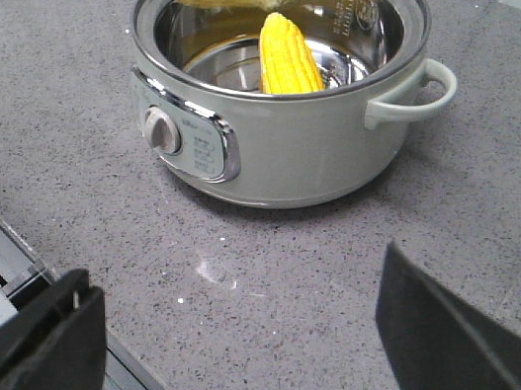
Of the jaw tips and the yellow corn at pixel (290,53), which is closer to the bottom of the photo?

the jaw tips

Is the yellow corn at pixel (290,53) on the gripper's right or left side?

right

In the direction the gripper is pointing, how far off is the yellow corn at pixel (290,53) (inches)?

13

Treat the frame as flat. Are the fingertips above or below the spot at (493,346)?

above

